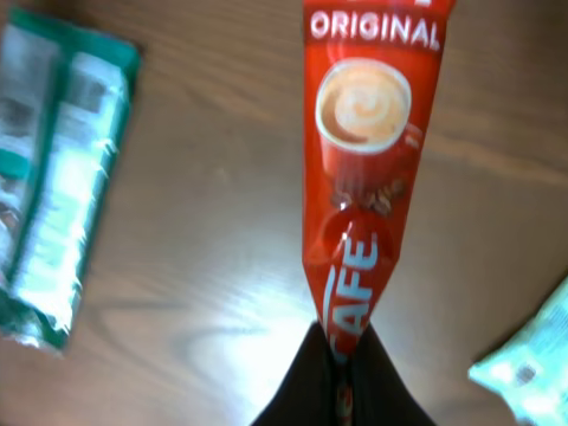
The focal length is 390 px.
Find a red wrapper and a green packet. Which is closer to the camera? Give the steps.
Red wrapper: pixel (375, 40), depth ≈ 6.8 cm
Green packet: pixel (57, 108), depth ≈ 34.0 cm
Compare the depths: 6.8 < 34.0
Closer: red wrapper
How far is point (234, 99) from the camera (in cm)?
33.2
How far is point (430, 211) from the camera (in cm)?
31.2
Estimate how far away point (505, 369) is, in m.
0.290
